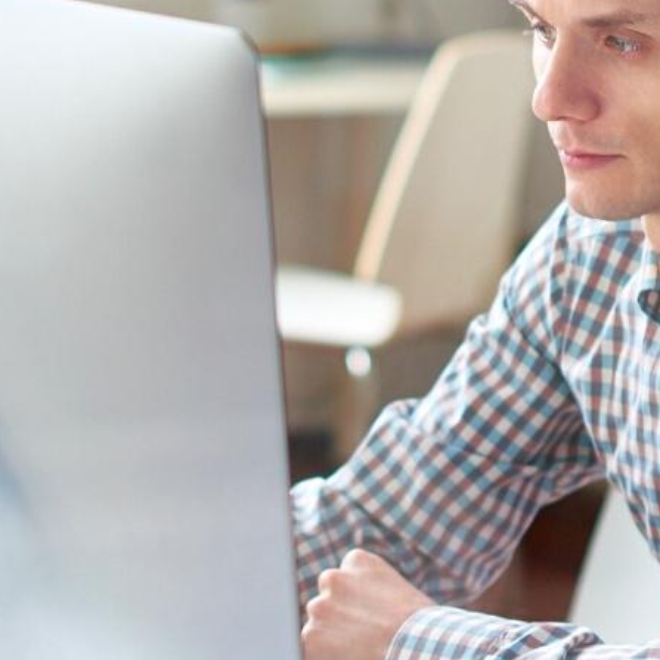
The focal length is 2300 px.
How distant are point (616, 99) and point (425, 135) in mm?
2018

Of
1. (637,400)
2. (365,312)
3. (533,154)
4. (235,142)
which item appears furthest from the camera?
(533,154)

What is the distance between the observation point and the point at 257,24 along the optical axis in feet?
13.6

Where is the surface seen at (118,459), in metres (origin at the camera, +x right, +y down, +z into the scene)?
(-0.09, 0.06, 1.02)

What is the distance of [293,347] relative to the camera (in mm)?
4415

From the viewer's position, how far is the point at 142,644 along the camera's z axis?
1.03 metres

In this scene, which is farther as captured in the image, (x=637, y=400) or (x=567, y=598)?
(x=567, y=598)

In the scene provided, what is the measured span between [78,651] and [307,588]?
50 cm

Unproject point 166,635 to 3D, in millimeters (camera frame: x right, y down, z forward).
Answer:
(-71, 133, 1016)

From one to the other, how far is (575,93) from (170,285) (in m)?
0.50

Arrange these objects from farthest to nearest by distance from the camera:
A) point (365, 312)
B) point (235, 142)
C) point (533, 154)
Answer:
point (533, 154)
point (365, 312)
point (235, 142)

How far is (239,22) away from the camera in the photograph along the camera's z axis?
414 cm

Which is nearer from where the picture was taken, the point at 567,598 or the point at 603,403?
the point at 603,403

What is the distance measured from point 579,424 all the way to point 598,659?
0.38m

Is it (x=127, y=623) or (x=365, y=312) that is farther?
(x=365, y=312)

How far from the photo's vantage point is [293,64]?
3.99m

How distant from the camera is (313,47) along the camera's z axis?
4084 millimetres

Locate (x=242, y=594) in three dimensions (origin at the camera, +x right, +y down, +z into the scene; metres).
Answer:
(-0.04, 0.11, 0.97)

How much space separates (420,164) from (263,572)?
250 centimetres

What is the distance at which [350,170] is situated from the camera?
4311 millimetres

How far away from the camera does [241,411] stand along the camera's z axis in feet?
3.08

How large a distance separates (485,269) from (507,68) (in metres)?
0.33

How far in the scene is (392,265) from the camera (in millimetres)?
3476
